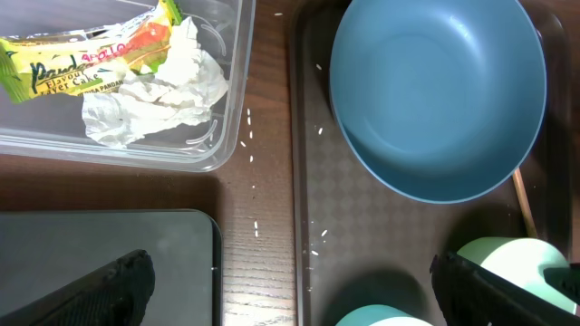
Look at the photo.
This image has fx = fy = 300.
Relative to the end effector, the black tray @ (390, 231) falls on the right.
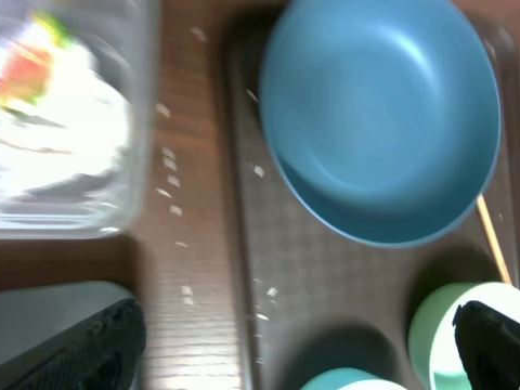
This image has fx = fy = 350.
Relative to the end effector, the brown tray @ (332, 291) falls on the right.
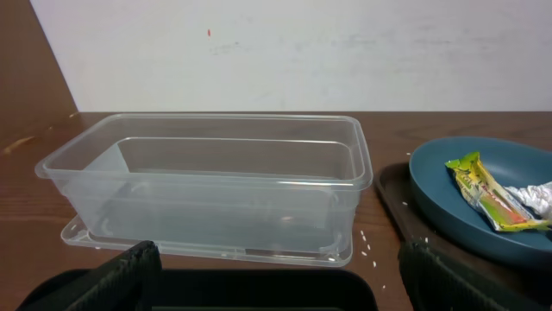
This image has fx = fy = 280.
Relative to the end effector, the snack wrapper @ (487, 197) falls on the right.
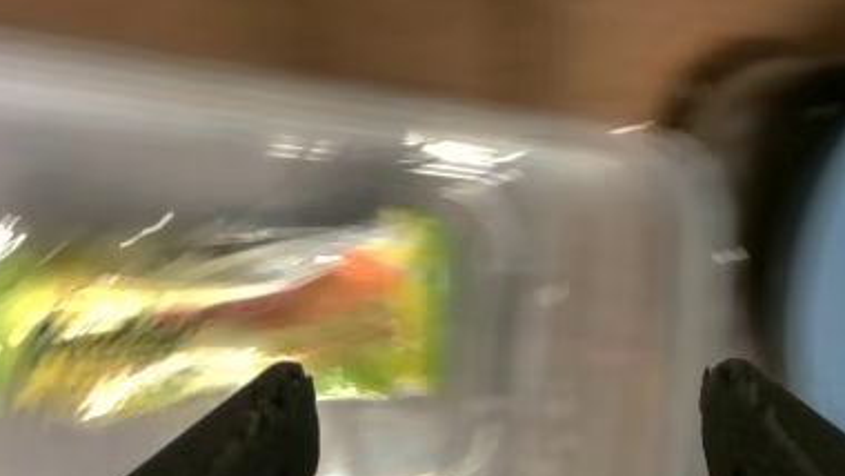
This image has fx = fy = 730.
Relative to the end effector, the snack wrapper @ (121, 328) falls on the left.
